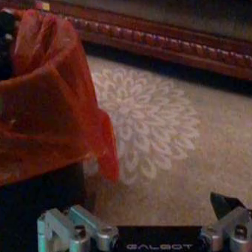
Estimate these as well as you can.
(1) How long would a straight line from the trash bin near (4, 234) to point (216, 153) be? (Unit: centimetres) Just the number.
Solution: 48.2
(2) Is the trash bin near (4, 234) nearer the camera than point (132, 34), or is it the reverse?
Solution: trash bin near (4, 234)
(3) depth from camera for point (40, 3)
(Unit: centimetres) Just the number.
Solution: 87.0
(4) I'm checking: point (4, 109) further than 59 cm from the camera? Return a boolean.
Solution: false
(5) What's the camera's distance to point (24, 189)? (Unit: centimetres) Just the number.
Solution: 32.0
(6) At what distance from the camera does point (123, 15) appear? (Unit: centimetres) Just the number.
Solution: 78.6
(7) need distance point (40, 3) to point (128, 6)
(Unit: centimetres) Just the number.
Solution: 33.6
